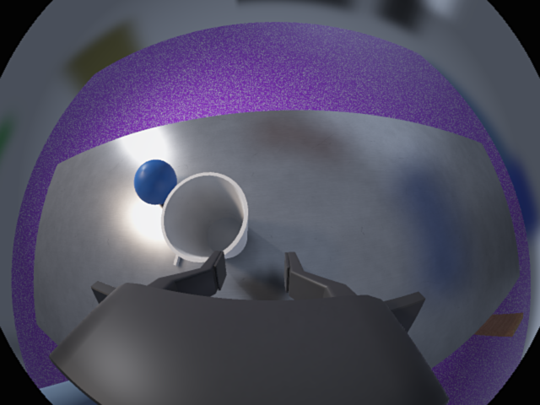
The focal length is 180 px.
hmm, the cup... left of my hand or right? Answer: left
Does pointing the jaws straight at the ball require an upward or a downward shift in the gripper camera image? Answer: up
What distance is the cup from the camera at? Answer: 0.207 meters
